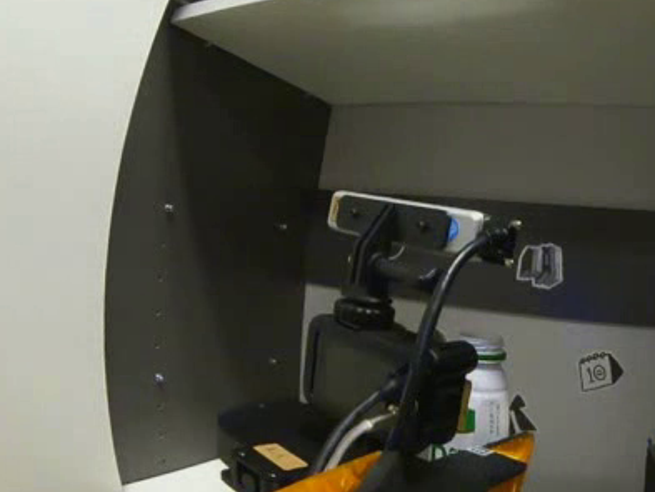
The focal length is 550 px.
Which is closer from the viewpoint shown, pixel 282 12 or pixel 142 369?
pixel 282 12

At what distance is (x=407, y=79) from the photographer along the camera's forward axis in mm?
464

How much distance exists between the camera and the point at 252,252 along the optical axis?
53.0 cm

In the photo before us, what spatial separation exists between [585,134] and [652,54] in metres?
0.15

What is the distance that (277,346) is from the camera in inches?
22.63

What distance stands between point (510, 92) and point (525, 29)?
142mm

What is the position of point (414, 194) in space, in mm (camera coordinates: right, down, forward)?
(87, -59, 530)

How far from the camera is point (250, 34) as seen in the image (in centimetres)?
40.7

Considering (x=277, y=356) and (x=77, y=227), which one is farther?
(x=277, y=356)

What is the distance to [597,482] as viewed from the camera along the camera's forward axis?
1.344 ft

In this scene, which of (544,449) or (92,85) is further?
(544,449)

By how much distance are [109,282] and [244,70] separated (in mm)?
247

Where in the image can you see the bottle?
(492, 399)

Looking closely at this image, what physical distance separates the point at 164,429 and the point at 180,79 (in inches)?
13.16

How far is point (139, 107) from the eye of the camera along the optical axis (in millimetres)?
389

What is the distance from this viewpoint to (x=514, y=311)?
0.46 meters

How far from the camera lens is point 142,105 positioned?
0.39 meters

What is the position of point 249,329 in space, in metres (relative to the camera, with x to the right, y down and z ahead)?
(-0.083, 0.094, 0.535)
